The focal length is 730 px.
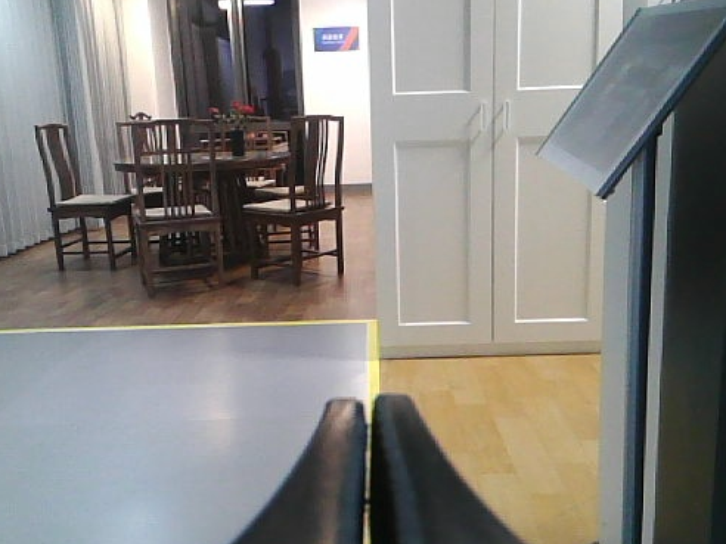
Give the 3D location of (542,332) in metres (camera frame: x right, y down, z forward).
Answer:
(0.776, 0.262, 3.165)

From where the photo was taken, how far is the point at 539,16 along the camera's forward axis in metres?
2.860

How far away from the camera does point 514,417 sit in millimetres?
2579

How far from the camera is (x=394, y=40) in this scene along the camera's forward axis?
2.954m

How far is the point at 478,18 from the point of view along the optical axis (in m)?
2.886

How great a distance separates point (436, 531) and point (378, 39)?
9.821 ft

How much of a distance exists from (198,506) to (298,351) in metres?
1.329

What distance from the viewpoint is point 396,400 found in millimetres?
115

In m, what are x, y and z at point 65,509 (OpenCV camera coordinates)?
(-0.843, 0.674, 2.095)

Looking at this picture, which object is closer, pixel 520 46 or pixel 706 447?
pixel 706 447

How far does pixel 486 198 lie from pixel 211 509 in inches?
66.35

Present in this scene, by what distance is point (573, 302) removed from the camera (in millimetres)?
3134

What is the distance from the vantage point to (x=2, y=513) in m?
2.094

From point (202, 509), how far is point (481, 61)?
1.966 metres

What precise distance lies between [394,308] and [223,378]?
790mm

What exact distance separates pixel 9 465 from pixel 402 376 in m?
1.465

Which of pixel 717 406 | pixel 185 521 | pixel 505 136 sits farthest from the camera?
pixel 505 136

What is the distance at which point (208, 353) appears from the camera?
11.113ft

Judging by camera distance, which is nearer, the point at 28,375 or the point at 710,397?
the point at 710,397

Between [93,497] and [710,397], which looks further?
[93,497]

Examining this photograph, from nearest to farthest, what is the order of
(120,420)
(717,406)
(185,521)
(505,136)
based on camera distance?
(717,406) < (185,521) < (120,420) < (505,136)

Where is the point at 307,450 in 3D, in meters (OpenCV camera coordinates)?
(-0.007, 0.024, 0.096)

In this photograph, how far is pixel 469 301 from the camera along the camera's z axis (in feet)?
10.434
